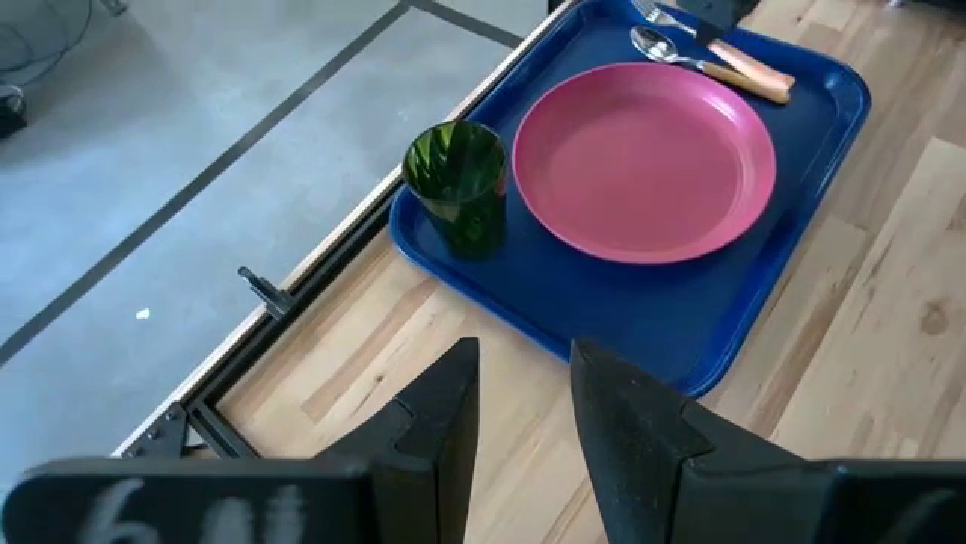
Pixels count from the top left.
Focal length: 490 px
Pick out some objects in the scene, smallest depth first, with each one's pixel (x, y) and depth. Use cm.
- blue tray: [684, 324]; 44.0 cm
- green cup: [455, 168]; 46.6 cm
- pink plate: [640, 163]; 51.5 cm
- silver fork: [767, 76]; 53.8 cm
- spoon with wooden handle: [654, 46]; 57.6 cm

